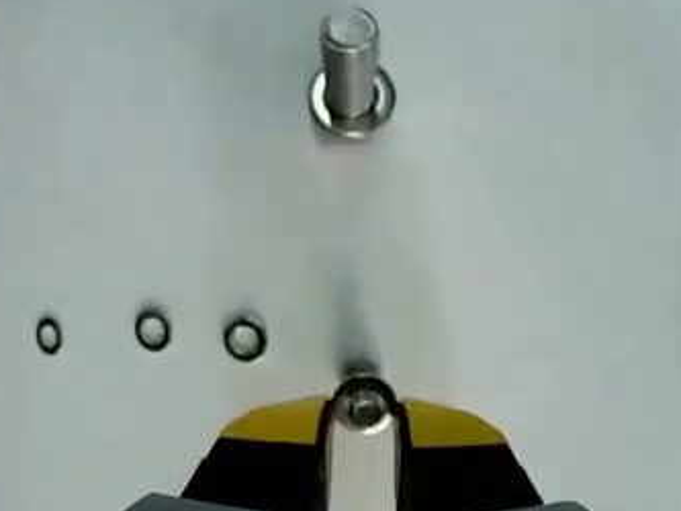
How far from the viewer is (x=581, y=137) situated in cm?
18.1

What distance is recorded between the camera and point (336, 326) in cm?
17.6

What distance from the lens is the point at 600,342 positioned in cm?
17.2

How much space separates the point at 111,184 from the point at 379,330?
0.14 meters

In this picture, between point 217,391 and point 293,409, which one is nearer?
point 293,409

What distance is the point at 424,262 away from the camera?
0.18m

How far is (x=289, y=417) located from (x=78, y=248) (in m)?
0.15

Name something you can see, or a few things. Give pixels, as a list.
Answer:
- small bolt (362, 405)

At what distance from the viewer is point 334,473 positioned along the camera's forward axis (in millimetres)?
170

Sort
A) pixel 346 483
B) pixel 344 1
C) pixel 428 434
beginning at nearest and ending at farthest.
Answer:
1. pixel 428 434
2. pixel 346 483
3. pixel 344 1

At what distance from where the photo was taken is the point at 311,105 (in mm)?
176

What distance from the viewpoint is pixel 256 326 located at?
177 millimetres

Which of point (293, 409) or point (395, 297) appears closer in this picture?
point (293, 409)

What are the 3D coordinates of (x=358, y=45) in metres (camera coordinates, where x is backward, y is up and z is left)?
(-0.119, 0.062, -0.005)

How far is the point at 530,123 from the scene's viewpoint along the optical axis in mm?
182

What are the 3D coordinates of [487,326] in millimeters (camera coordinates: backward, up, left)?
(-175, -30, -62)

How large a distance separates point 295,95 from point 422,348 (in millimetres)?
124

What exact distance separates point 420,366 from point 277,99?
13.3 cm
